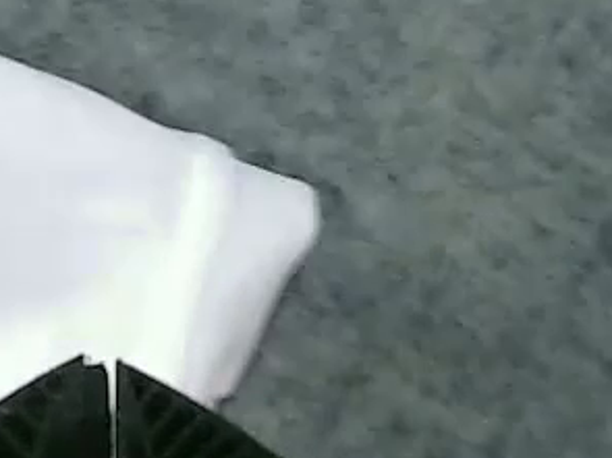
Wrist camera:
Question: Give me the range from the camera to point x=249, y=349. Reply in plain English.
Answer: Depth: 7.3 in.

Question: I want to know how far point x=337, y=345 is from the camera. Reply in plain English.
Answer: The depth is 7.5 in.

Question: What distance is there between point x=104, y=98 and point x=249, y=349? Reply in plain English.
Answer: About 2.2 in, straight-line.

Question: Next: point x=104, y=98 or point x=98, y=456, which is closer to the camera? Reply in plain English.
Answer: That's point x=98, y=456.

Question: Distance of point x=411, y=54 from the lens? Reply in plain English.
Answer: 7.3 in from the camera.

Question: Tell me how far into the scene point x=102, y=278 sits, measured from the camera. Reply in plain English.
Answer: About 6.8 in from the camera.

